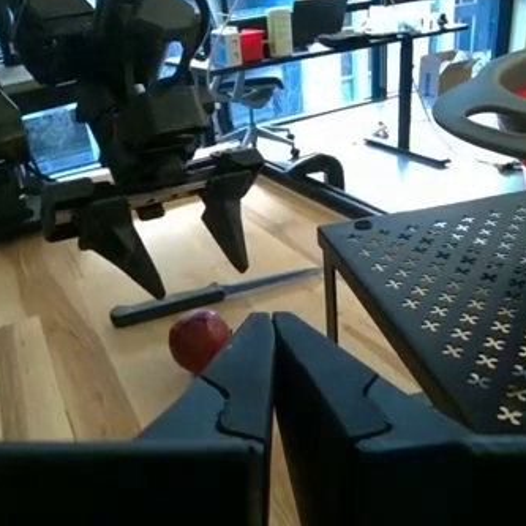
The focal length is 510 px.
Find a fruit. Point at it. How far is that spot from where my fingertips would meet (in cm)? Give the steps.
Where the fingertips would meet: at (279, 329), depth ≈ 10.9 cm
Fruit: at (199, 330), depth ≈ 37.7 cm
Forward = object depth - fingertip depth = 37.7 - 10.9 = 26.8 cm
Right of the fingertips ≈ -3.2 cm
Down from the fingertips ≈ 4.7 cm
Straight-line distance = √(forward² + right² + down²) = √(26.8² + (-3.2)² + 4.7²) = 27.4 cm
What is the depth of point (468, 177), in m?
3.032
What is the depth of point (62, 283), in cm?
55.3
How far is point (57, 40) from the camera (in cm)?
41.1
